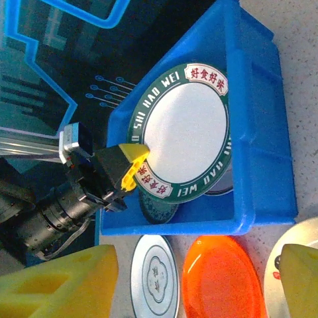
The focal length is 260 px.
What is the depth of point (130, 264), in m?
0.582
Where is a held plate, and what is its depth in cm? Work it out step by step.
Location: (183, 129)
Edge pixels: (175, 66), (182, 202)
Apparent span = √((182 - 175)² + (202 - 66)²) = 136 px
Physical span ≈ 17.8 cm
Depth = focal length × physical span / apparent span = 260 × 17.8 / 136 = 34.0 cm
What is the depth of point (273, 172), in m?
0.247
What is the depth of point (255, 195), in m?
0.220
